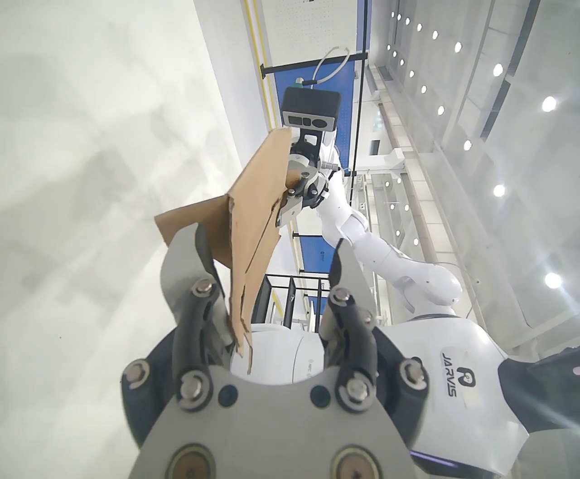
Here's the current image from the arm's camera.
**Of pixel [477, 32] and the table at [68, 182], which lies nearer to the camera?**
The table at [68, 182] is closest.

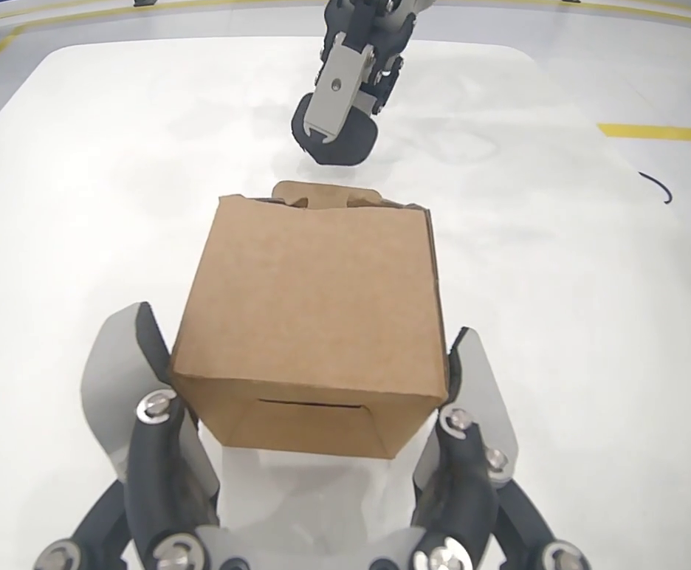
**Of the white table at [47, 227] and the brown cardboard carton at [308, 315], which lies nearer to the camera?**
The brown cardboard carton is closest.

